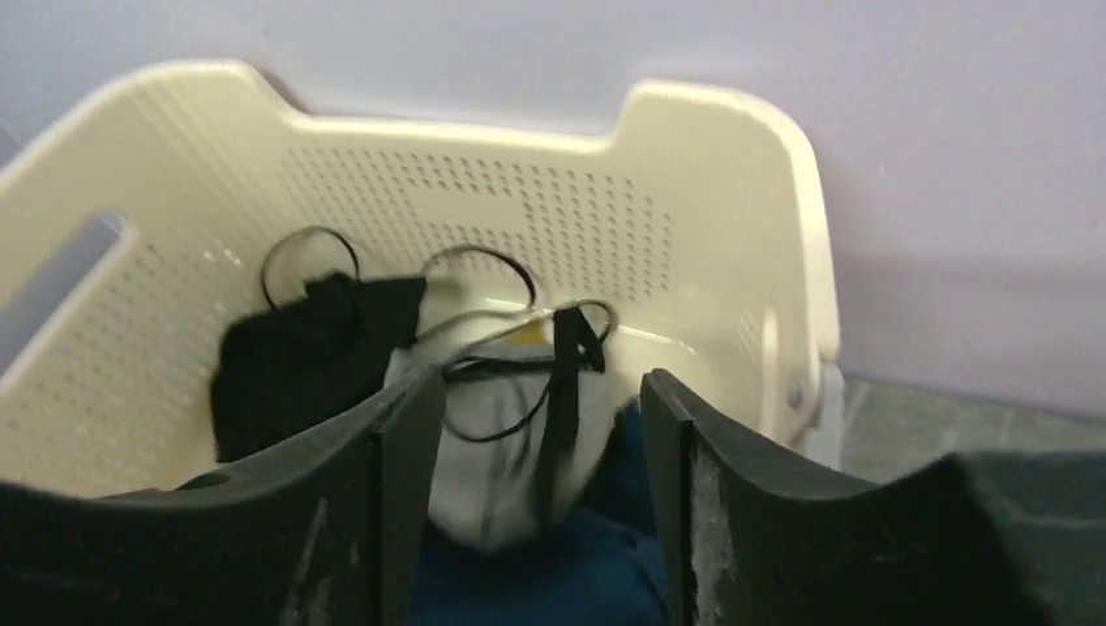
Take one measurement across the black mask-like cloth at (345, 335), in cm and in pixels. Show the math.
Real size: about 15.3 cm
Endpoints: (211, 407), (421, 296)
Size in pixels = sqrt((421 - 211)^2 + (407 - 296)^2) = 238 px
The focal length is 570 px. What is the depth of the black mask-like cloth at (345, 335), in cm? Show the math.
Distance from the camera = focal length * real size / size in pixels = 570 * 15.3 / 238 = 36.6 cm
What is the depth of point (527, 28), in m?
0.249
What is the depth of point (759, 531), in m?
0.062
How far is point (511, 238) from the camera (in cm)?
35.7
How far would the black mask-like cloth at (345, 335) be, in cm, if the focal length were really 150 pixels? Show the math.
Distance from the camera = focal length * real size / size in pixels = 150 * 15.3 / 238 = 9.6 cm
